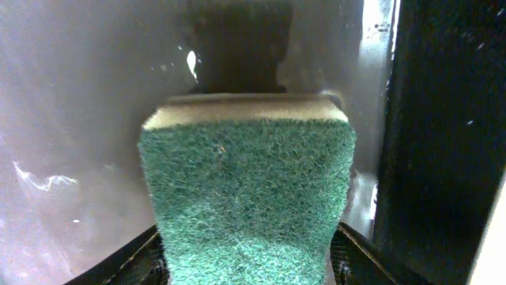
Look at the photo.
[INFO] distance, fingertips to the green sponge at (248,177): 34 millimetres
